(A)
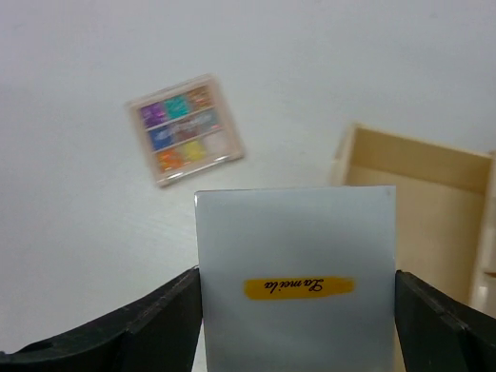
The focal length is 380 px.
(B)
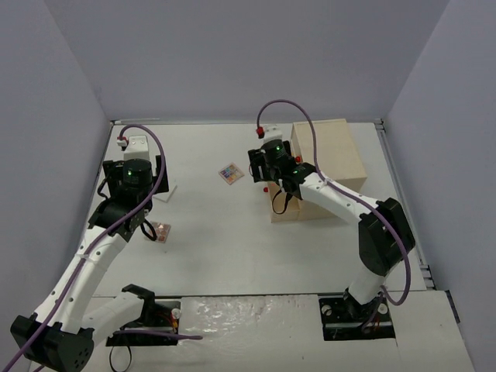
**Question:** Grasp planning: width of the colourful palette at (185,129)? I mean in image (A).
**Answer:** 7.2cm.

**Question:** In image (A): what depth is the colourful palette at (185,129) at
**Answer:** 29.4cm.

